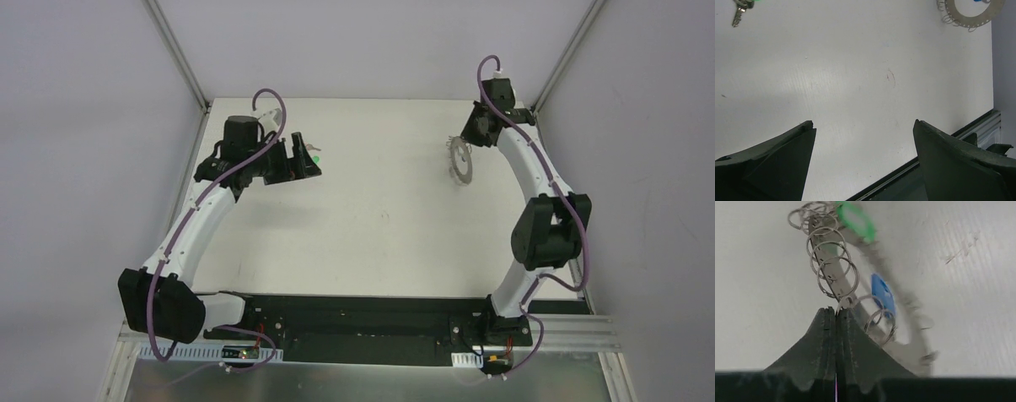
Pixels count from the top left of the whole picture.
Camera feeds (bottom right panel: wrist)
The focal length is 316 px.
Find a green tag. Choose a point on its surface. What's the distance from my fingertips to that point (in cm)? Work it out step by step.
Where the fingertips would meet: pixel (836, 313), depth ≈ 14.9 cm
Green tag: pixel (856, 220), depth ≈ 31.2 cm
Ahead = object depth − fingertip depth = 31.2 − 14.9 = 16.3 cm
Right of the fingertips ≈ 1.8 cm
Down from the fingertips ≈ -7.2 cm
Straight-line distance = √(ahead² + right² + down²) = √(16.3² + 1.8² + (-7.2)²) = 17.9 cm
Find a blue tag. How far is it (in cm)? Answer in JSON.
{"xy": [882, 295], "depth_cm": 31.6}
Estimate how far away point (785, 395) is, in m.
0.03
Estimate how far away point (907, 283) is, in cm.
31.2
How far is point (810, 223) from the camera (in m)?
0.32
